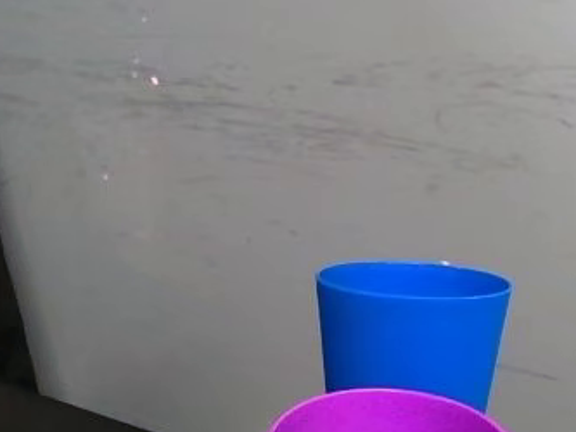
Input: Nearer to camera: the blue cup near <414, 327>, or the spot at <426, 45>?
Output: The blue cup near <414, 327>.
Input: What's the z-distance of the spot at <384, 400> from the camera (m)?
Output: 0.152 metres.
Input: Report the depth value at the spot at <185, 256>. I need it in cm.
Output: 75.9 centimetres.
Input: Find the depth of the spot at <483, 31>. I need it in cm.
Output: 52.6 centimetres.
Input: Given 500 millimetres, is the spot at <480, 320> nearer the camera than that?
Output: Yep.
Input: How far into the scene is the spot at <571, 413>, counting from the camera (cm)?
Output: 57.3 centimetres.
